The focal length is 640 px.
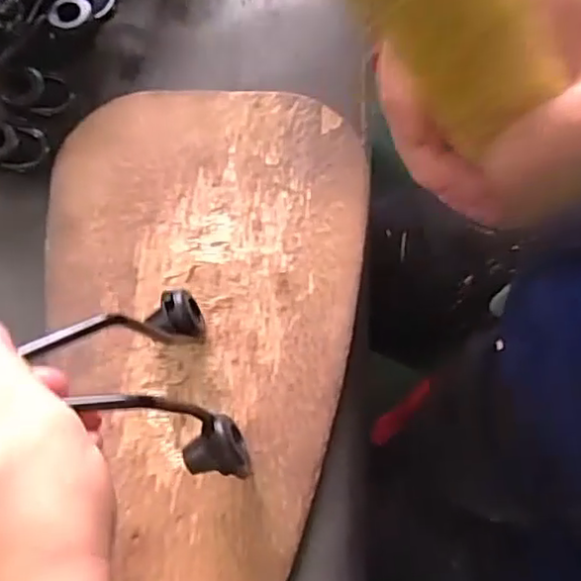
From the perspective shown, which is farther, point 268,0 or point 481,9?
point 268,0

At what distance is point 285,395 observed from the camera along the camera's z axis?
39.4 centimetres

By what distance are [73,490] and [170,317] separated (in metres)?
0.19

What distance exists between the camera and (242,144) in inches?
17.48

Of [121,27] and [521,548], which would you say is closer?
[521,548]

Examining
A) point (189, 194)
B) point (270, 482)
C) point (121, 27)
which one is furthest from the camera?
point (121, 27)

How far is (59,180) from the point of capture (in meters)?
0.44

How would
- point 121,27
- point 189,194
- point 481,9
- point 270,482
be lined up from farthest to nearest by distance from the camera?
1. point 121,27
2. point 189,194
3. point 270,482
4. point 481,9

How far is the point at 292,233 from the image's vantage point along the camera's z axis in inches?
16.66

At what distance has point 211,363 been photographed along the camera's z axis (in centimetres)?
40.3

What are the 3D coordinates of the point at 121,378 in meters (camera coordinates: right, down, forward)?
(-0.107, 0.056, 0.404)

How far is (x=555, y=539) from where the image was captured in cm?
39.4

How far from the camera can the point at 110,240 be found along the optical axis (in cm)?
43.1

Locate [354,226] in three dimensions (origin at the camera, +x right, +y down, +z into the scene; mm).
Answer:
(42, -42, 421)

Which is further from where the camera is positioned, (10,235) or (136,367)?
(10,235)

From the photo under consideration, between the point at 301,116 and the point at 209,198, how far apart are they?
0.09 meters

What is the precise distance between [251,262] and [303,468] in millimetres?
135

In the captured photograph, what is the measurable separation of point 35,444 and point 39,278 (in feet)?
0.89

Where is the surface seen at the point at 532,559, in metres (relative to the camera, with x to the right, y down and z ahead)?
(0.157, 0.175, 0.411)

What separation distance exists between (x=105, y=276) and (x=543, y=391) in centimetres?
30.0

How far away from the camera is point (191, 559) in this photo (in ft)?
1.22

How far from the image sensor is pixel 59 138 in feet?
1.49

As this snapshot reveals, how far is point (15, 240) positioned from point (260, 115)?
0.19 m
